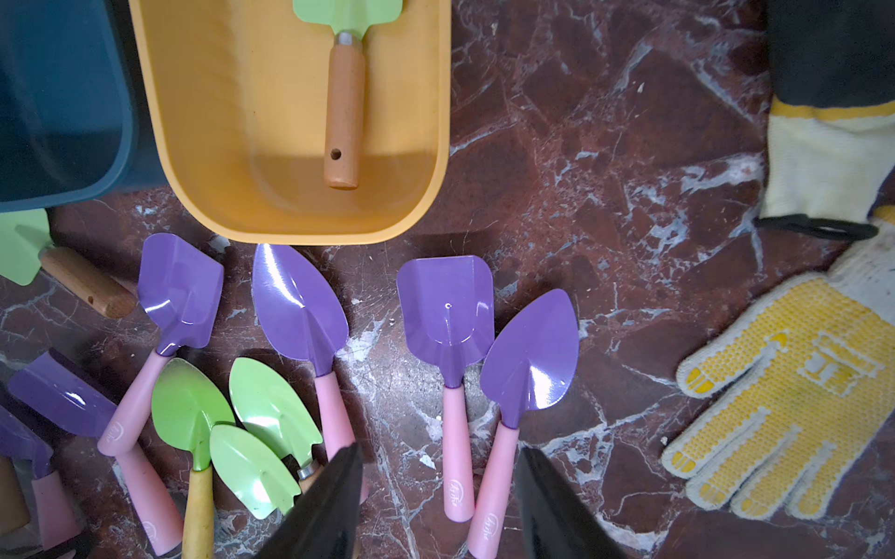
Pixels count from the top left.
Q1. From the camera's view, which side of the yellow glove faces away from the pink handle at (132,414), right or left, so a sideways reach there won't hit the pink handle?
A1. right

Q2. Going to the green shovel at (191,406) after the yellow glove, would the gripper head left or right?
A2. left

Q3. Passing an item from the spot of the purple shovel at (445,288) to the spot of the pink handle, which image direction does it move: right or left?
A3. left

Q4. Looking at a see-through print of this image from behind, is the purple shovel at (445,288) to the right or left of the green shovel at (191,406)?
A4. left

